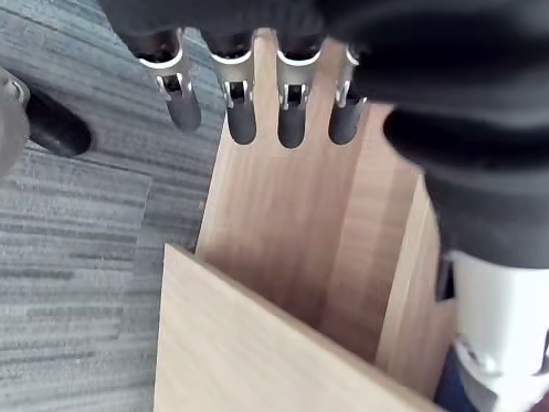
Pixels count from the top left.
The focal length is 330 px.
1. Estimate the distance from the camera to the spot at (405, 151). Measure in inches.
2.2 in
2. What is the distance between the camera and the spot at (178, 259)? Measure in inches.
23.9 in
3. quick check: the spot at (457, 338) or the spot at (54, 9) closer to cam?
the spot at (457, 338)
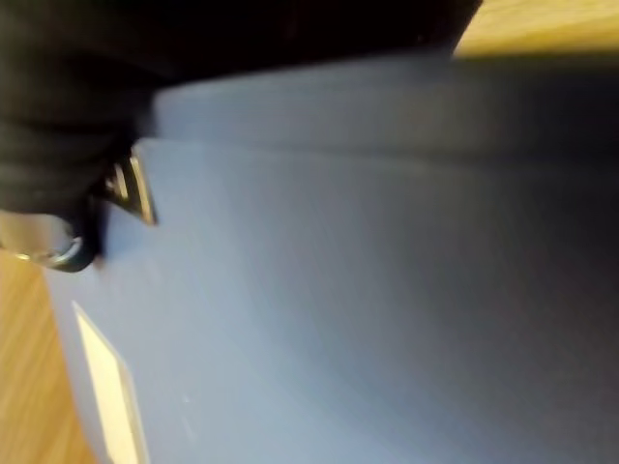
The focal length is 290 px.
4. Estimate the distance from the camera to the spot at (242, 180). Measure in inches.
2.2 in
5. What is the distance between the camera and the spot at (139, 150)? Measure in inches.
4.2 in
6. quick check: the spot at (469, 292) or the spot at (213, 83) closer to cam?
the spot at (469, 292)
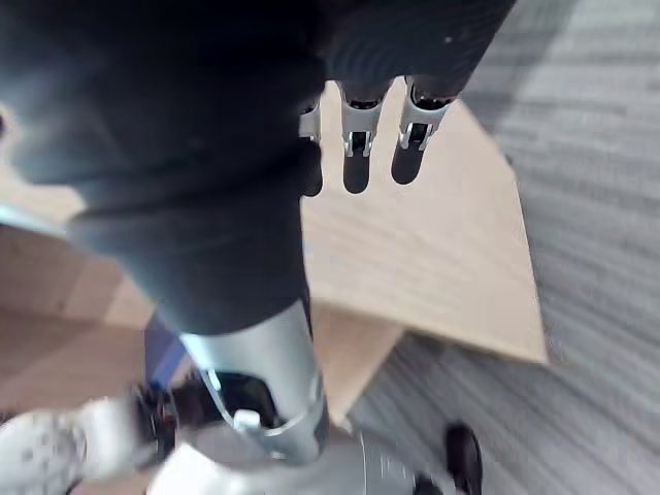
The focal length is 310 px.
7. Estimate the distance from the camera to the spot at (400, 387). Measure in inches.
30.8 in
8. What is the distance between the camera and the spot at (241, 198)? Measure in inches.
2.4 in
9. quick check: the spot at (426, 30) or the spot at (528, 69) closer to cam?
the spot at (426, 30)
